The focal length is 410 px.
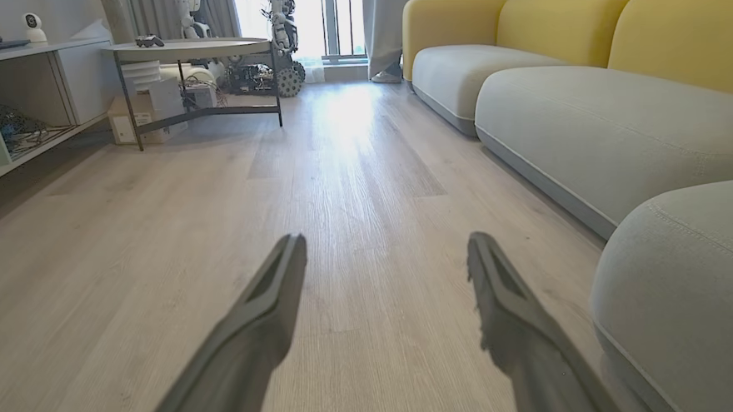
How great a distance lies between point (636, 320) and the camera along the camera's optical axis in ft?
1.780

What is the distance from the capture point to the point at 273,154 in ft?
6.052

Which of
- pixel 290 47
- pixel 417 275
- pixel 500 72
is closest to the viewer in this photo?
pixel 417 275

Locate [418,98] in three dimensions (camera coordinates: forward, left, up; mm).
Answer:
(2760, -354, 740)

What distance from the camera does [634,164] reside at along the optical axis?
33.44 inches

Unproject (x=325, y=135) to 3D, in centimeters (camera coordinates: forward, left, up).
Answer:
(207.4, 20.9, 36.0)

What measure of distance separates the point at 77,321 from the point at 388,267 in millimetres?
691

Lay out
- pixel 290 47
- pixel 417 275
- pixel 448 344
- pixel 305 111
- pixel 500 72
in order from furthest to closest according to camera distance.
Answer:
1. pixel 290 47
2. pixel 305 111
3. pixel 500 72
4. pixel 417 275
5. pixel 448 344

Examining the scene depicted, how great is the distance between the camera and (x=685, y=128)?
80.5 cm

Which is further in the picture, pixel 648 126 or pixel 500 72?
pixel 500 72

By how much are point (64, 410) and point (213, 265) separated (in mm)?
433

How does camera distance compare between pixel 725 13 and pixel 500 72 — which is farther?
pixel 500 72

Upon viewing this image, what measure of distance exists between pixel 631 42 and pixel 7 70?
2.485m

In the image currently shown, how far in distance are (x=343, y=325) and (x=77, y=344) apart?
0.533 metres

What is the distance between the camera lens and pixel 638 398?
0.628m

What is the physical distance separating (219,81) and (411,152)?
2049mm

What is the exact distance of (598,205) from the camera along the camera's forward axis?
982mm

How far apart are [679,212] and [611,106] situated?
59.0 centimetres

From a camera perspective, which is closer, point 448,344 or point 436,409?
point 436,409

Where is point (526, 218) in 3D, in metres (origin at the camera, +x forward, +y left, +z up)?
(1.188, -0.478, -0.037)

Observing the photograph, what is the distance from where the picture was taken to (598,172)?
964mm

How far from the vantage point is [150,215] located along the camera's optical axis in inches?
53.60

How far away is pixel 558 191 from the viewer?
1165mm
